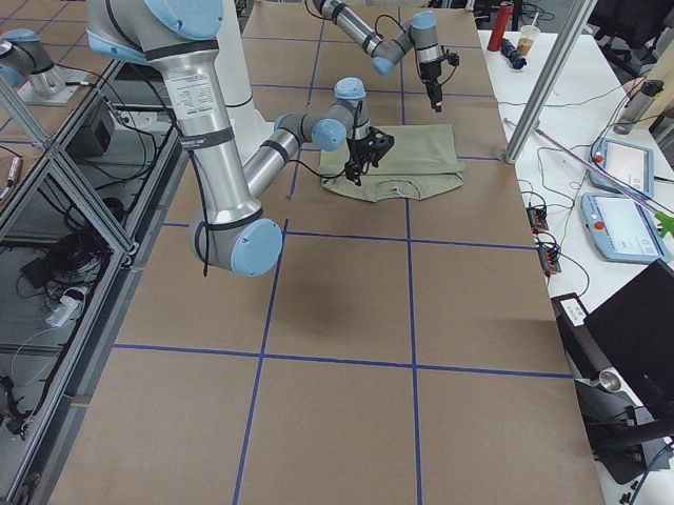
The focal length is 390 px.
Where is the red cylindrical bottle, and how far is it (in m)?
(502, 18), 1.952 m
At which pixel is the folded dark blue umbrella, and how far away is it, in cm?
(508, 49), 202.5 cm
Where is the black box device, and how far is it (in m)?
(96, 135), 2.430 m
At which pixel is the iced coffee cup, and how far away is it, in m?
(528, 35), 2.023 m
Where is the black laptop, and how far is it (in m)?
(635, 326), 0.861 m
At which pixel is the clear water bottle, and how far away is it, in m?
(638, 102), 1.643 m
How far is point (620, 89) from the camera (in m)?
1.870
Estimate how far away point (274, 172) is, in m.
0.955
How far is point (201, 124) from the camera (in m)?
0.643
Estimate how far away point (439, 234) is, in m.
1.252
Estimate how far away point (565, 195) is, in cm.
148.9
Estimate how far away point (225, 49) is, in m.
1.123
